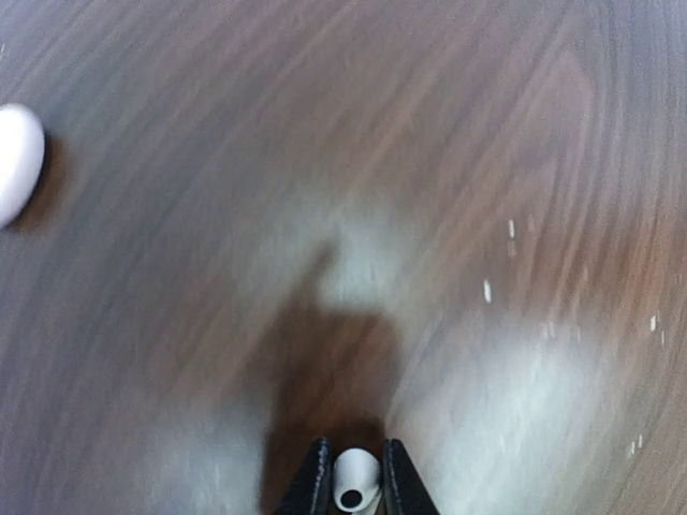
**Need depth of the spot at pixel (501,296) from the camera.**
0.104 m.

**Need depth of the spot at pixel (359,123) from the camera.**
0.111 m.

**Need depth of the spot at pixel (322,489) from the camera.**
0.068 m.

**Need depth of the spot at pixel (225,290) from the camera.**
0.102 m.

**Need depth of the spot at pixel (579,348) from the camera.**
0.102 m.

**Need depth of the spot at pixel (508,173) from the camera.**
0.110 m.

